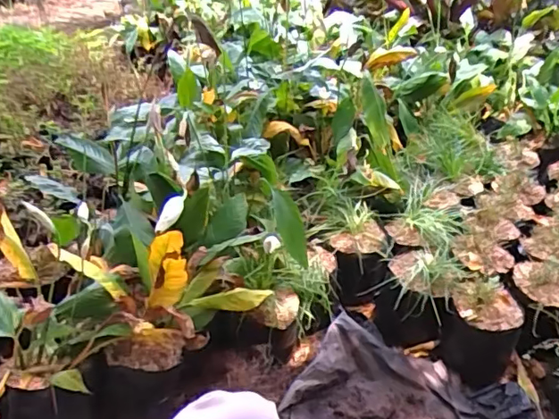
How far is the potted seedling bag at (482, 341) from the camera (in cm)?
109.7
